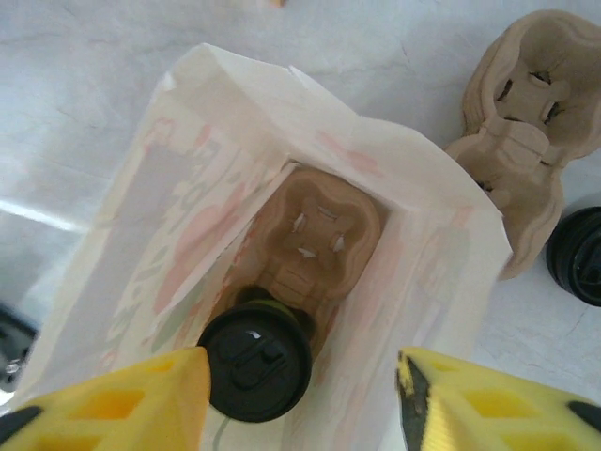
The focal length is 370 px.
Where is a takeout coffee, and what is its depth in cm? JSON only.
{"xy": [255, 362], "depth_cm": 26.5}
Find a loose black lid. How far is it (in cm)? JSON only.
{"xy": [577, 254], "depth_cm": 33.9}
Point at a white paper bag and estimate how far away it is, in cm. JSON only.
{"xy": [427, 282], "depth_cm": 15.1}
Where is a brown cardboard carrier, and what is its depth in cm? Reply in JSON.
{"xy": [321, 230], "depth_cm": 38.1}
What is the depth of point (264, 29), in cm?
37.9
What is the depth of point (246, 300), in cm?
33.8
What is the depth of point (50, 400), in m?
0.066
